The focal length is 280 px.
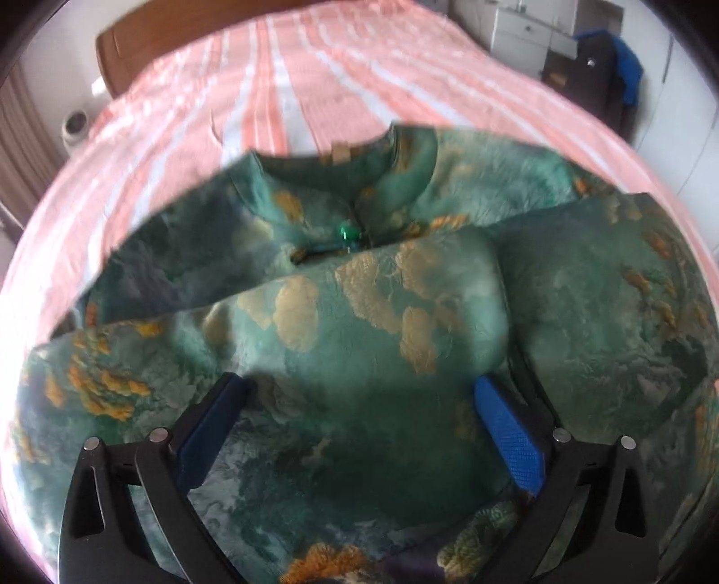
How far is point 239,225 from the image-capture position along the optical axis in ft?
0.52

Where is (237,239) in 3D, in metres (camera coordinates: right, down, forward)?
(-0.072, -0.035, 0.153)

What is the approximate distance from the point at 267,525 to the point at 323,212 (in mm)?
164

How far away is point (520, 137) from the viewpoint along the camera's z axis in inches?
10.39

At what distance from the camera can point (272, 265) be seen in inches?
5.75

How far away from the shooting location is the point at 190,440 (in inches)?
2.52

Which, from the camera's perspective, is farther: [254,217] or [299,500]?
[254,217]

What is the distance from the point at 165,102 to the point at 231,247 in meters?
0.77

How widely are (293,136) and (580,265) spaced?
0.962 ft

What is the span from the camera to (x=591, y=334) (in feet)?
0.32

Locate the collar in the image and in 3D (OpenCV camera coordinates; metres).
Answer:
(351,180), at (-0.004, -0.084, 0.186)

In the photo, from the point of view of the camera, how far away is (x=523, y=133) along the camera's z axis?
271 mm

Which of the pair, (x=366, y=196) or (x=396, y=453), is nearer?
(x=396, y=453)

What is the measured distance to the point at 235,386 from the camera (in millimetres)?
101

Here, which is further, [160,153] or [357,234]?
[160,153]

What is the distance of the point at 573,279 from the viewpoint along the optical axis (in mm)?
111

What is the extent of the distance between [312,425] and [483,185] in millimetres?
181

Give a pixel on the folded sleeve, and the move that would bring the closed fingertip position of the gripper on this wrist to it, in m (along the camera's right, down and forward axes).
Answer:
(382, 315), offset (0.010, -0.028, -0.020)

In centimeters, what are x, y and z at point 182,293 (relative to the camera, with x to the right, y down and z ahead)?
(-9.8, -0.3, 13.4)
